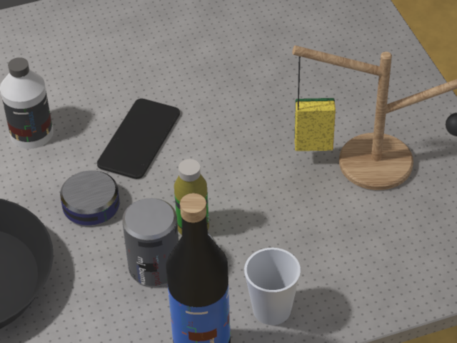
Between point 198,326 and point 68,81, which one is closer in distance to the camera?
point 198,326

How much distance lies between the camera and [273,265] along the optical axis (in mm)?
1674

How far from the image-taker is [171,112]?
1.949 m

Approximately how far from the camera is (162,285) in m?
1.730

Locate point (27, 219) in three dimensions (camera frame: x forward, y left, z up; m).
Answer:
(1.770, 0.287, -0.068)

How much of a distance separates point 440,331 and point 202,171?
39.32 inches

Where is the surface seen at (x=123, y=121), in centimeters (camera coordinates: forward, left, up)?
(193.8, 16.5, 7.8)

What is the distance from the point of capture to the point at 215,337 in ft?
5.166

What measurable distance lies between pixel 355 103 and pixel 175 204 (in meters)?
0.379

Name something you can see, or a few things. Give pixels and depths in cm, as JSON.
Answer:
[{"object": "cup", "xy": [272, 276], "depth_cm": 168.8}]

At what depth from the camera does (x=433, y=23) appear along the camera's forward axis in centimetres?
334.8

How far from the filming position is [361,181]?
1.836m

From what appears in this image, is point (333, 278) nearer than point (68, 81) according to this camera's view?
Yes

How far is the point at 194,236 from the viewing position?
1453 millimetres

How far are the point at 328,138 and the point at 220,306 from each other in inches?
15.65

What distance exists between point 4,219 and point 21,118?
0.547 feet

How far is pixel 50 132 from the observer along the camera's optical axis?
75.58 inches

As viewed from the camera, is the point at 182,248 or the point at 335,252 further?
the point at 335,252
